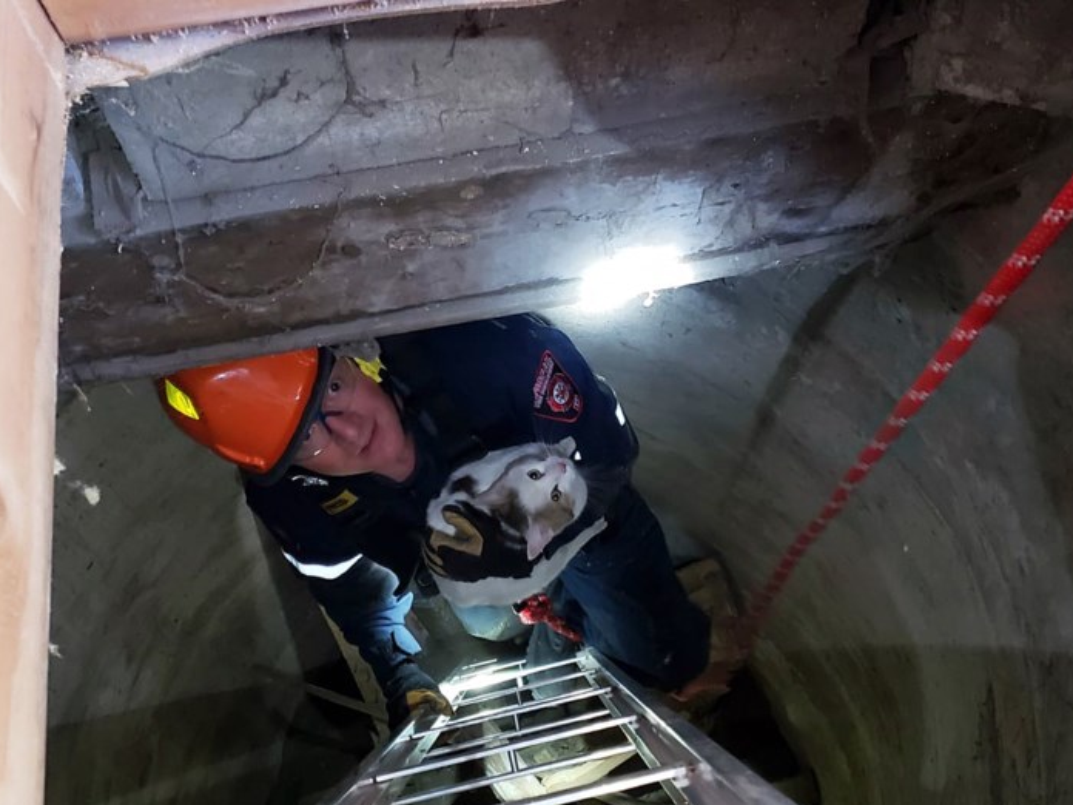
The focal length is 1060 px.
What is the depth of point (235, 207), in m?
1.149
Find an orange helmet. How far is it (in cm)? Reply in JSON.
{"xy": [248, 406], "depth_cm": 149.4}
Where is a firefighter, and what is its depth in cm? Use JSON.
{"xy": [398, 458], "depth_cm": 169.8}
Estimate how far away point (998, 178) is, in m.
1.190
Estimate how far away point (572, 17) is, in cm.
105.3
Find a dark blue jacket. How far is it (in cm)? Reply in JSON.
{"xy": [447, 432], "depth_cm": 169.2}
